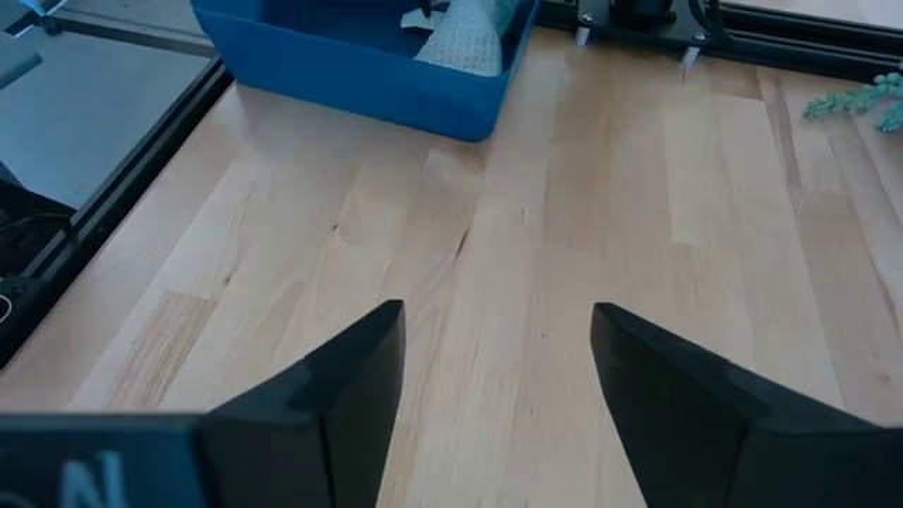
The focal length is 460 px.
### Move the jaws to point at the basket seen at (366, 64): how far each way (inches)? Answer in a sentence.
Translate 2.9 inches to the left and 2.6 inches up.

